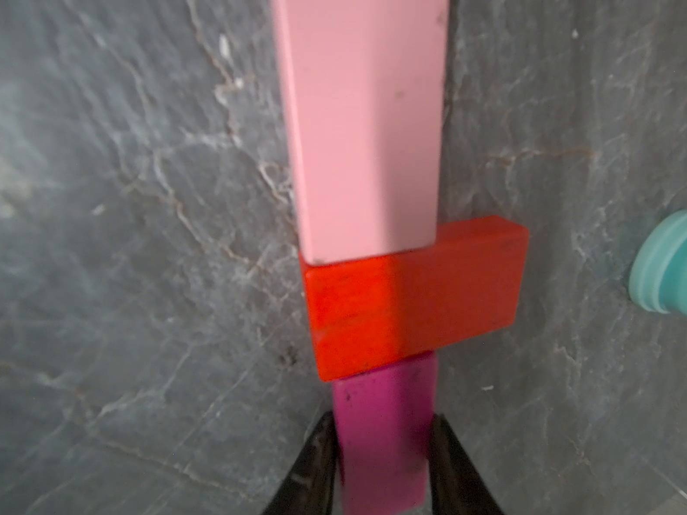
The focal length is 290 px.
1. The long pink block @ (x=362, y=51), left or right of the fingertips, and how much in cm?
left: 0.5 cm
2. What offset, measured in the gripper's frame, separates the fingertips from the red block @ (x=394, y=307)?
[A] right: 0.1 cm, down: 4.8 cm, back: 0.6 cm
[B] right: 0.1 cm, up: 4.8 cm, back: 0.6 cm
B
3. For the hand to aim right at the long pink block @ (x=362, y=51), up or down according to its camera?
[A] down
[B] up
B
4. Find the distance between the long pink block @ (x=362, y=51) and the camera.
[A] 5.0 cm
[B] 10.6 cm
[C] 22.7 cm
A
